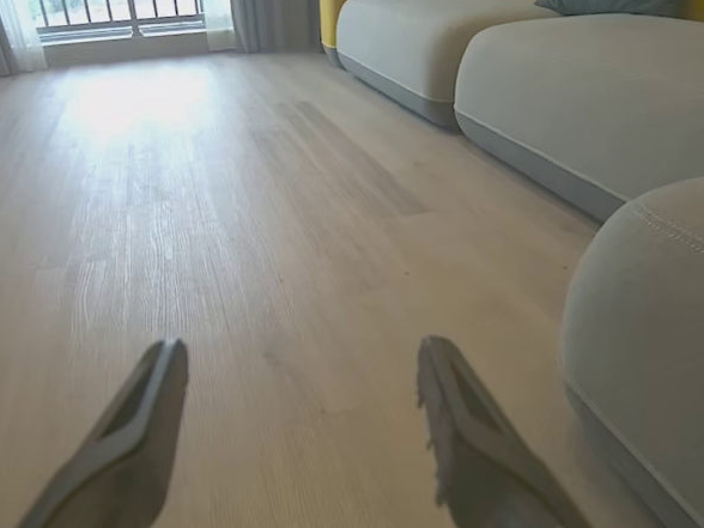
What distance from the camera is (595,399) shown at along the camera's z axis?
649mm

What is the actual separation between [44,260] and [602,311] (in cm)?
108.9

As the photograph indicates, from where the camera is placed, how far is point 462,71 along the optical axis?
65.42 inches

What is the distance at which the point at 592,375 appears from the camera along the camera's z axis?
25.72 inches

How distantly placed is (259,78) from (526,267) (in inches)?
75.65

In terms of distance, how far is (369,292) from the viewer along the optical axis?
108.0 centimetres

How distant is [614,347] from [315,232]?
2.588 ft

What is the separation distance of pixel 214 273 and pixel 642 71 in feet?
2.895

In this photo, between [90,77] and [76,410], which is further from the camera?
[90,77]

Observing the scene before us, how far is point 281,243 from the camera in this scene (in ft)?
4.099

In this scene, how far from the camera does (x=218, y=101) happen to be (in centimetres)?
235.9

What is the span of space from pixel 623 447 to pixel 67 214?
1299 millimetres

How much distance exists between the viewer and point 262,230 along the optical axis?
1.315m

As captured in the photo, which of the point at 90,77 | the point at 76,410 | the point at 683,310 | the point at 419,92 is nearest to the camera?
the point at 683,310

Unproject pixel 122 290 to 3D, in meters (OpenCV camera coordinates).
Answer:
(-0.440, 0.051, 1.099)

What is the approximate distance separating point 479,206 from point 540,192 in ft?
0.592

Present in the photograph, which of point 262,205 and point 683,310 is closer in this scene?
point 683,310

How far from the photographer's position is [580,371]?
67.3 cm

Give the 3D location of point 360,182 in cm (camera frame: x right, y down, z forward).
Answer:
(2.0, -21.2, 154.5)

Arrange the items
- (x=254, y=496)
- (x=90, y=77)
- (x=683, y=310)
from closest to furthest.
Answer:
(x=683, y=310)
(x=254, y=496)
(x=90, y=77)

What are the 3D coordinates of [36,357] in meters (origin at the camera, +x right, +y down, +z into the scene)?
(-0.516, 0.153, 0.922)

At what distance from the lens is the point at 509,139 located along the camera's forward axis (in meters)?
1.480

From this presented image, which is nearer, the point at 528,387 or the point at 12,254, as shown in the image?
the point at 528,387
